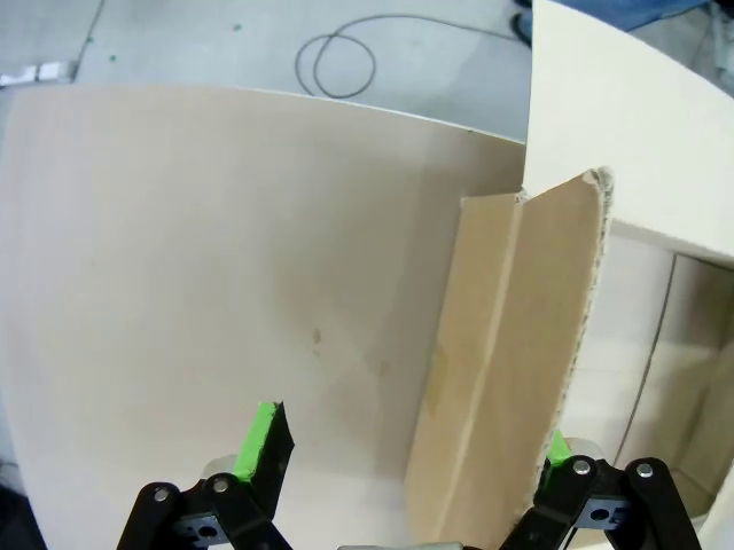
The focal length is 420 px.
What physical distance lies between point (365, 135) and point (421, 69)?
0.98 metres

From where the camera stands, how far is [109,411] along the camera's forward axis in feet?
1.00

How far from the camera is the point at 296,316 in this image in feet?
0.99

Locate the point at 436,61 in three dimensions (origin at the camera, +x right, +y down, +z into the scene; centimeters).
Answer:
(20.4, -64.8, 110.0)

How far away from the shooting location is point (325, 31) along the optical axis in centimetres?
106.4

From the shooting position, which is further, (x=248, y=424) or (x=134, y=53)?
(x=134, y=53)

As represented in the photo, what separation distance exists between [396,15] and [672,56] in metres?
1.08

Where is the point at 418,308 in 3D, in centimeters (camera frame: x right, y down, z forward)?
(3.8, 2.1, 30.8)

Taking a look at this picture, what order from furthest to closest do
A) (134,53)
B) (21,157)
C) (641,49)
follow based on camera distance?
(134,53) > (21,157) > (641,49)

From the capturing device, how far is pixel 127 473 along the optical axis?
31.8 cm

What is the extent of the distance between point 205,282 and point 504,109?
3.684ft

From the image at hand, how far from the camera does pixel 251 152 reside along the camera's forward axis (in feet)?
0.92

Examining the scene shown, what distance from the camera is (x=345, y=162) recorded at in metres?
0.29

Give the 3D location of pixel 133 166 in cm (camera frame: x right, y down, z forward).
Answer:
(-17.7, -8.7, 27.4)

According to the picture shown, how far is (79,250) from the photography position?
280mm

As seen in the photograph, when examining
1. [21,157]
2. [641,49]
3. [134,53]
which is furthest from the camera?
[134,53]

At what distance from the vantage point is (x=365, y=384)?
316 mm

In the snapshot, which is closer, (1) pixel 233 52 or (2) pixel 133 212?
(2) pixel 133 212

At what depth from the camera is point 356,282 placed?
30.1 centimetres

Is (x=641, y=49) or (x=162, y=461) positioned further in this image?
(x=162, y=461)

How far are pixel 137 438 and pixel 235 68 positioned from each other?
3.548 ft

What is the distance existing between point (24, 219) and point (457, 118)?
1.10 meters

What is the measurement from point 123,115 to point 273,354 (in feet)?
0.73
